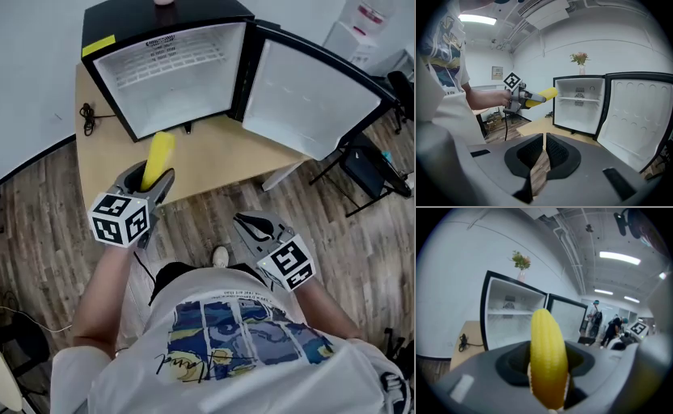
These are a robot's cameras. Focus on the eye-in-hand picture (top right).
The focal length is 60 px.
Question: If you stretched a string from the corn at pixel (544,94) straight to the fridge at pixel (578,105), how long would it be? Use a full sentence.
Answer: The vector from the corn at pixel (544,94) to the fridge at pixel (578,105) has a length of 0.52 meters.

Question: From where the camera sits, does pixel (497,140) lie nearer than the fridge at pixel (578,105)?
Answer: No

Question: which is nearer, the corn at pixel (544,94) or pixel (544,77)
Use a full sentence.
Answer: Between the corn at pixel (544,94) and pixel (544,77), the one closer to the camera is the corn at pixel (544,94).

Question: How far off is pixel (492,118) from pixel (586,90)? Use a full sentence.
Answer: The segment joining pixel (586,90) and pixel (492,118) has a length of 2.77 meters.

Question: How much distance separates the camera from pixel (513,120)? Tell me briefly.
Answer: Along the camera's viewing axis, pixel (513,120) is 2.19 meters out.

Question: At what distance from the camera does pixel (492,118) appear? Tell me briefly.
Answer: The photo places pixel (492,118) at a depth of 1.81 meters.

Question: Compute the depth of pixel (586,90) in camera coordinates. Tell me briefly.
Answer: Measured from the camera, pixel (586,90) is 0.54 meters away.

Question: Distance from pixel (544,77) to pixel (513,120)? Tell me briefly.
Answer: The 3D distance between pixel (513,120) and pixel (544,77) comes to 1.97 meters.

